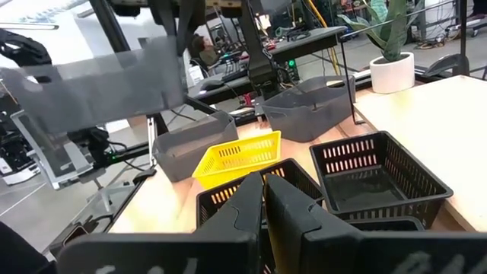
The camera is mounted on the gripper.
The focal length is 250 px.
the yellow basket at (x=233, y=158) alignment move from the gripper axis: 0.03 m to the left and 0.16 m down
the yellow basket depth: 0.50 m
